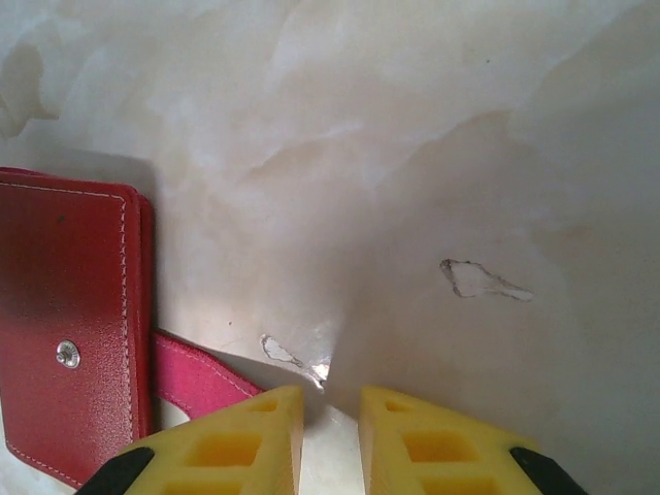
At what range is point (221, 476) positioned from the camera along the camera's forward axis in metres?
0.058

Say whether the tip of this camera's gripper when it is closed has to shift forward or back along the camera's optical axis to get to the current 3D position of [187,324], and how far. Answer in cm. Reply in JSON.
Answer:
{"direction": "forward", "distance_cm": 2.4}

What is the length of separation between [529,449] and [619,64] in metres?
0.061

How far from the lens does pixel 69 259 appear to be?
113 millimetres

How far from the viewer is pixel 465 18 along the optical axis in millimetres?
70

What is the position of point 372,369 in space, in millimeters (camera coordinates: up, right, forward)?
(-26, 9, 90)

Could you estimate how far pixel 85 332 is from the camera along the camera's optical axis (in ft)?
0.383

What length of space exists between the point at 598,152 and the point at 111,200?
107 millimetres

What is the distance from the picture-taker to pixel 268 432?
6.9 cm

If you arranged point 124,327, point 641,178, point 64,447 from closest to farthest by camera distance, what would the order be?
point 641,178 < point 124,327 < point 64,447

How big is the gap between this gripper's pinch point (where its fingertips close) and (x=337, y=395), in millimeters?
3

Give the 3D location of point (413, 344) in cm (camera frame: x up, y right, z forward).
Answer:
(-1.9, 1.7, 8.5)

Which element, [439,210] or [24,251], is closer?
[439,210]

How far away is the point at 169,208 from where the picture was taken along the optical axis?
0.112 metres

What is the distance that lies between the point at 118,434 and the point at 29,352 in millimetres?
41

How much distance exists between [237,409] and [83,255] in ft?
0.221

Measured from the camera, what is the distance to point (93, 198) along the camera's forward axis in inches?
4.17

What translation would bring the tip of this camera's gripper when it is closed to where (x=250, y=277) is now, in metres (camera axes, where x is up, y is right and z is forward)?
(0.029, -0.021, 0.009)

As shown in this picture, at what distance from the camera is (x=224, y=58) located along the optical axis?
0.095m

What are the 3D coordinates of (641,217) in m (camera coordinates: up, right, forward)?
(0.005, 0.049, 0.063)

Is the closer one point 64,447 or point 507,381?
point 507,381

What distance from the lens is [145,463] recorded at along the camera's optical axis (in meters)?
0.060

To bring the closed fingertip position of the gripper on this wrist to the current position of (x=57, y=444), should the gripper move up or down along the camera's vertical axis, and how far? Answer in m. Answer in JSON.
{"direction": "down", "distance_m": 0.030}

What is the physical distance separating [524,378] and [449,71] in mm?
58

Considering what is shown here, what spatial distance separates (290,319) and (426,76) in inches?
2.40

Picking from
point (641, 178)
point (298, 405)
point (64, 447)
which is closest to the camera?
point (641, 178)

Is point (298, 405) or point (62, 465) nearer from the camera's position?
point (298, 405)
